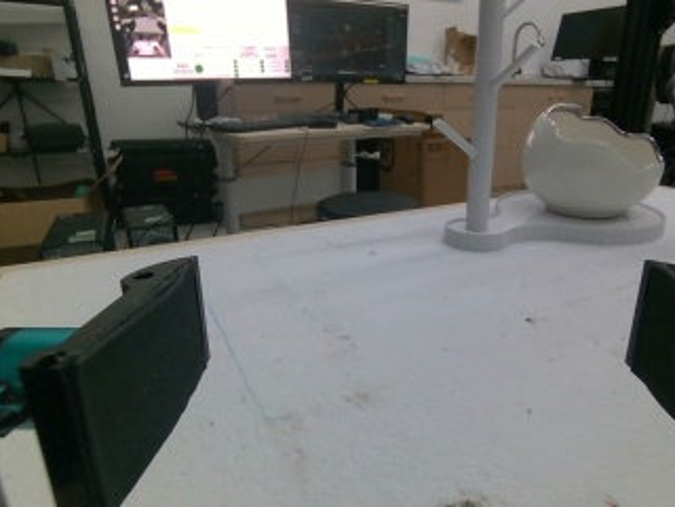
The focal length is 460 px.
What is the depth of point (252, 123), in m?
1.53
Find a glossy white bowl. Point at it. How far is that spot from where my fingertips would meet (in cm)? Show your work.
Where the fingertips would meet: at (410, 283), depth ≈ 11.4 cm
Glossy white bowl: at (593, 165), depth ≈ 41.8 cm
Ahead = object depth − fingertip depth = 41.8 − 11.4 = 30.4 cm
Right of the fingertips ≈ 19.4 cm
Down from the fingertips ≈ -8.8 cm
Straight-line distance = √(ahead² + right² + down²) = √(30.4² + 19.4² + (-8.8)²) = 37.1 cm
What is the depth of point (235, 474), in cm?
17.3
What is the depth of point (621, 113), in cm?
139.2
